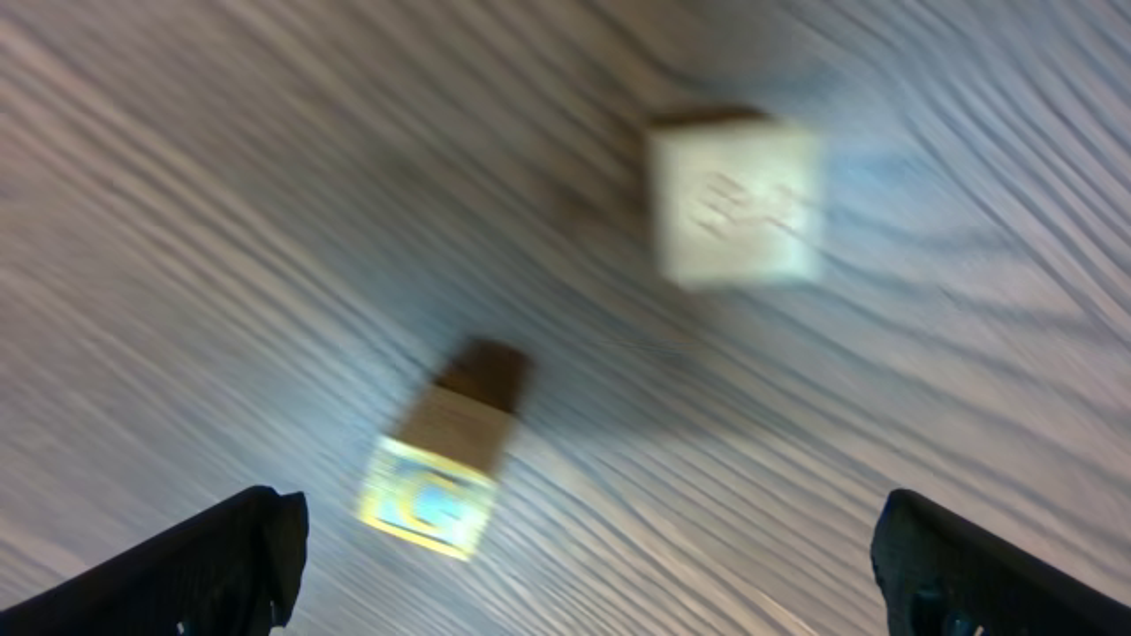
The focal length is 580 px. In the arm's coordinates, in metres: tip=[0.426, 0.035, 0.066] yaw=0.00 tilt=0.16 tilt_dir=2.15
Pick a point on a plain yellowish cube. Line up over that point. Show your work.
Plain yellowish cube: pixel (736, 168)
Spot straight below the gripper: (587, 357)
Gap right in the picture: about 0.030 m
Gap up in the picture: about 0.055 m
Picture right, in the arm's axes = (cos(yaw), sin(yaw)) = (cos(0.00), sin(0.00)) = (1.000, 0.000)
Picture up, in the arm's axes = (-sin(yaw), cos(yaw)) = (0.000, 1.000)
Move = gap right * picture right + gap up * picture up = 0.030 * (1.000, 0.000) + 0.055 * (0.000, 1.000) = (0.030, 0.055) m
Goal = tip + move = (0.426, 0.035) + (0.030, 0.055) = (0.456, 0.090) m
Distance to move = sqrt(0.030^2 + 0.055^2) = 0.063 m
Lined up already (within 0.02 m)? 0.063 >= 0.02, so no
